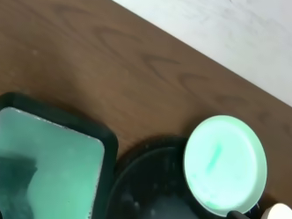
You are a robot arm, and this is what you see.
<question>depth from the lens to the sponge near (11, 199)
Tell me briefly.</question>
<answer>Roughly 35.3 centimetres from the viewpoint.</answer>
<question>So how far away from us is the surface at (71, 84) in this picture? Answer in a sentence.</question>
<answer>I'd say 47.6 centimetres.</answer>
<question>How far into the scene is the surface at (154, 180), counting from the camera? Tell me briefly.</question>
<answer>48.6 centimetres.</answer>
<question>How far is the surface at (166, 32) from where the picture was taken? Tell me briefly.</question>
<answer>Maybe 65.8 centimetres.</answer>
